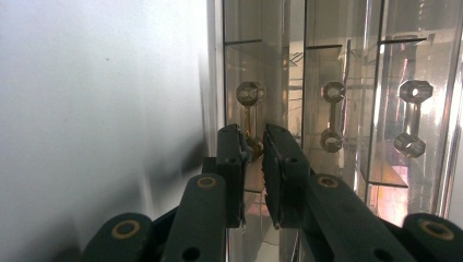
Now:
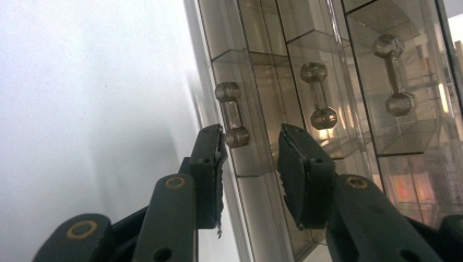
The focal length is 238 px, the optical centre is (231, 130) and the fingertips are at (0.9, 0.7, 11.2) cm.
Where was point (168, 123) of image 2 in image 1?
[176, 121]
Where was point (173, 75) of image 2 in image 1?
[185, 55]
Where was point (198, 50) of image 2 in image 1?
[211, 29]
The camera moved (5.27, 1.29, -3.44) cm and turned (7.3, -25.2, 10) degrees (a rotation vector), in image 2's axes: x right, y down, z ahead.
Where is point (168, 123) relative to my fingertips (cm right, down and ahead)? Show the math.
Same point in image 1: (176, 121)
Lens distortion: small
Without the rotation = (176, 121) rotated by (-7.3, 25.2, -10) degrees = (284, 152)
Shift in x = 284 - 168 = 116 px
Pixels from centre = 284 - 231 = 53 px
Depth = (focal length * move right - pixels from centre * move ahead) / shift = (238 * 5.27 - 53 * (-3.44)) / 116 = (1254.26 - (-182.32)) / 116 = 1436.58 / 116 = 12.4 cm
Right of the camera = (x - centre x) * depth / focal length = (168 - 231) * 12.4 / 238 = -3.3 cm
Down from the camera = (y - centre y) * depth / focal length = (123 - 130) * 12.4 / 238 = -0.4 cm
Offset = (right, down, depth) - fingertips = (-3.3, -0.4, 12.4) - (0.9, 0.7, 11.2) = (-4.2, -1.1, 1.2) cm
Between the fingers? maybe
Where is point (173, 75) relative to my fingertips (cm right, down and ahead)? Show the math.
Same point in image 1: (185, 55)
Lens distortion: small
Without the rotation = (185, 55) rotated by (-7.3, 25.2, -10) degrees = (281, 87)
Shift in x = 281 - 173 = 108 px
Pixels from centre = 281 - 231 = 50 px
Depth = (focal length * move right - pixels from centre * move ahead) / shift = (238 * 5.27 - 50 * (-3.44)) / 108 = (1254.26 - (-172)) / 108 = 1426.26 / 108 = 13.2 cm
Right of the camera = (x - centre x) * depth / focal length = (173 - 231) * 13.2 / 238 = -3.2 cm
Down from the camera = (y - centre y) * depth / focal length = (75 - 130) * 13.2 / 238 = -3.1 cm
Offset = (right, down, depth) - fingertips = (-3.2, -3.1, 13.2) - (0.9, 0.7, 11.2) = (-4.1, -3.8, 2.0) cm
Between the fingers? no
